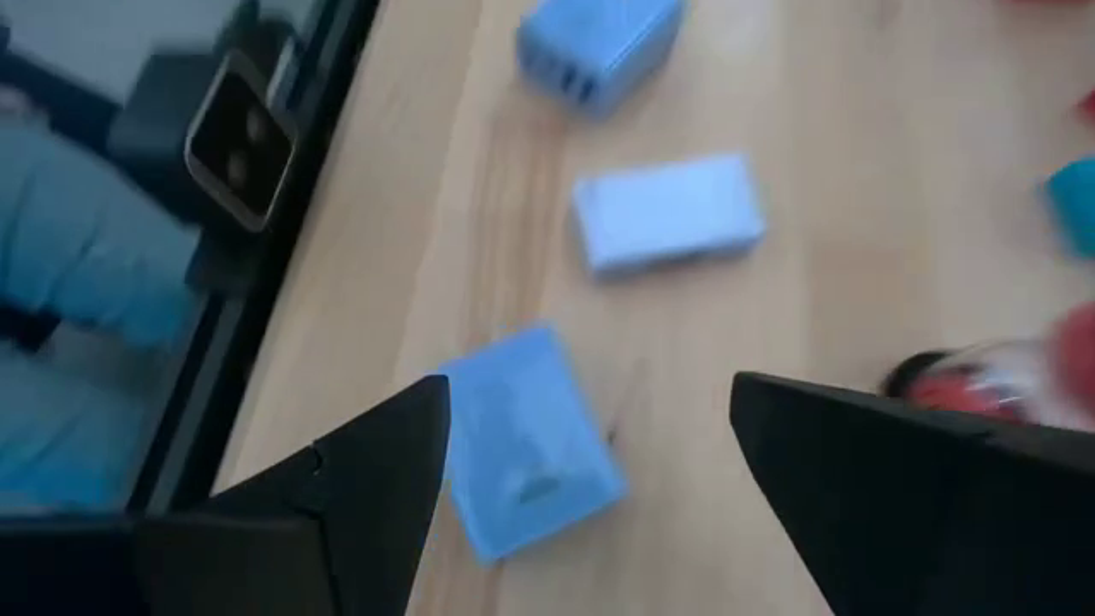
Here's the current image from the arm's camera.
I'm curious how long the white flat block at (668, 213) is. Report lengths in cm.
6.6 cm
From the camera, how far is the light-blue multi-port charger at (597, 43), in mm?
210 mm
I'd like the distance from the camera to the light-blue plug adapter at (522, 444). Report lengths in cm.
15.6 cm
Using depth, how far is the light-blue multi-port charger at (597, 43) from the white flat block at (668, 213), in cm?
7.2 cm
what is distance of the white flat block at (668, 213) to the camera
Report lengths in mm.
195 mm
